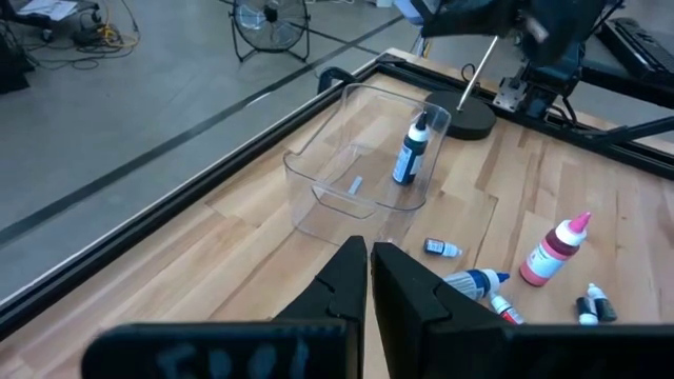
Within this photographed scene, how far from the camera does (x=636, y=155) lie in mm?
651

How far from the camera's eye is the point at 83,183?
1564 mm

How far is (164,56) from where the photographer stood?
2.508 meters

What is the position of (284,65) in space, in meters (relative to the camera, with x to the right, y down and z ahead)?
(-0.426, -0.980, 2.614)

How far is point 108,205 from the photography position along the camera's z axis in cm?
148.5

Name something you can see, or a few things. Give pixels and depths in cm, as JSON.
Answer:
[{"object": "dark bottle", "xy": [410, 153], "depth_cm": 50.0}]

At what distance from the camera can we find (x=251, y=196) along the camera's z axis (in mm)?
481

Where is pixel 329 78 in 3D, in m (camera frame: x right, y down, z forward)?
(-0.024, -0.249, 0.738)

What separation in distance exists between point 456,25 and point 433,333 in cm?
32.4

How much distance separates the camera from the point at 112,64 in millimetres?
2345

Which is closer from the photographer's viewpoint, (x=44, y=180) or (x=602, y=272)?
(x=602, y=272)

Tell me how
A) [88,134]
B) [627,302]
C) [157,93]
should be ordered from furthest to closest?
[157,93], [88,134], [627,302]

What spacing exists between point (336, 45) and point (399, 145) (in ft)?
8.696

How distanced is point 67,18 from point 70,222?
207.5 centimetres

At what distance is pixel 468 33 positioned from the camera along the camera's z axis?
31.9cm

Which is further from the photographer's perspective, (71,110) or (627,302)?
(71,110)

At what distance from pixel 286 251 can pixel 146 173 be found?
1.522 meters

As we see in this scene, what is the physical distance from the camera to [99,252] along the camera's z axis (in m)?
0.373
